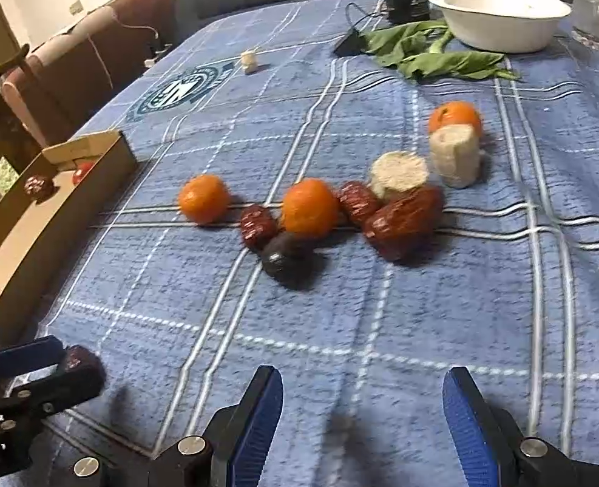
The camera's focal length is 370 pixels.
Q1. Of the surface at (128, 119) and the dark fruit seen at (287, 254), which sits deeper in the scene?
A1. surface at (128, 119)

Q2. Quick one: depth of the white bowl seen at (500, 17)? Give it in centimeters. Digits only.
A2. 24.6

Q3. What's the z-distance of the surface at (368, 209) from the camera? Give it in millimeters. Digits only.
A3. 181

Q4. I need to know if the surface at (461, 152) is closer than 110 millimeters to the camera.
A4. No

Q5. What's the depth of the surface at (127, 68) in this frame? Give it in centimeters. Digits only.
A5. 144.6

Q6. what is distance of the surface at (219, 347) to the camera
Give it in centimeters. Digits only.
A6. 17.0

